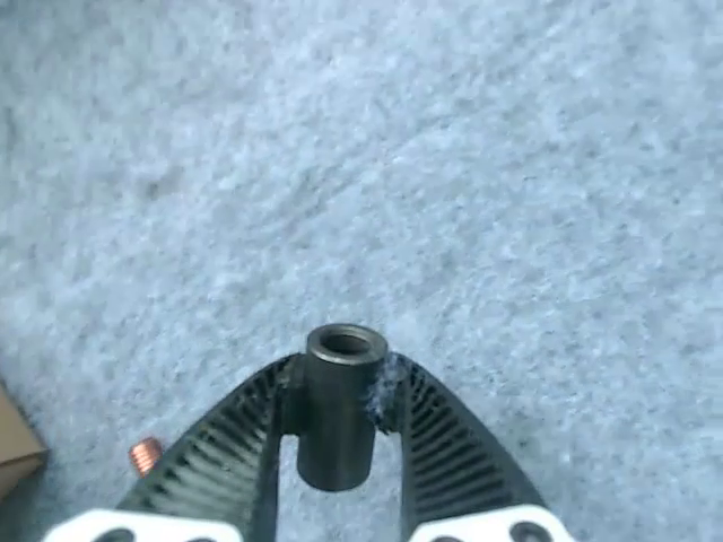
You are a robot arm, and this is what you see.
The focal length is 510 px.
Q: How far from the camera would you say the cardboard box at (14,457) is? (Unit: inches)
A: approx. 6.3 in
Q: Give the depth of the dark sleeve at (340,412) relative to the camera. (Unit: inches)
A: approx. 4.3 in
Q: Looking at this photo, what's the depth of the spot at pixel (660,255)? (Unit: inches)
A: approx. 5.6 in
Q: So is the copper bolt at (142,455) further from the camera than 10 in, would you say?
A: no
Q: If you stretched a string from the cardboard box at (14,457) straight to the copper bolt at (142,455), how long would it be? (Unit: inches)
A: approx. 1.6 in
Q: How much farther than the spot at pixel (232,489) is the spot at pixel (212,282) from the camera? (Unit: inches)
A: approx. 3.4 in
